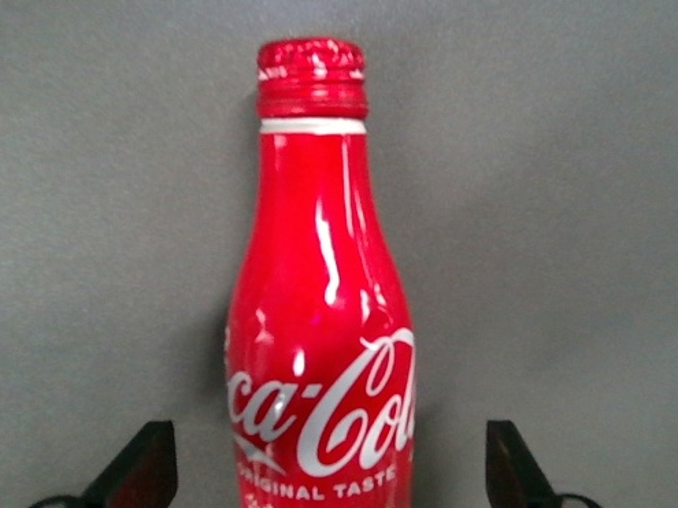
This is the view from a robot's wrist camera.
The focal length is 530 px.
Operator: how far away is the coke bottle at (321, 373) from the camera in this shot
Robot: 4.7 inches
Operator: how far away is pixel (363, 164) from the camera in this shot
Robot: 5.2 inches
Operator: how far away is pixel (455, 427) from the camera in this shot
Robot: 7.4 inches
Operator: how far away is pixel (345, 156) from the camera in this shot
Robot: 5.0 inches
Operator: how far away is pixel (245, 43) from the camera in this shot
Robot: 6.0 inches
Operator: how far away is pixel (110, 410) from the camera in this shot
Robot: 6.5 inches
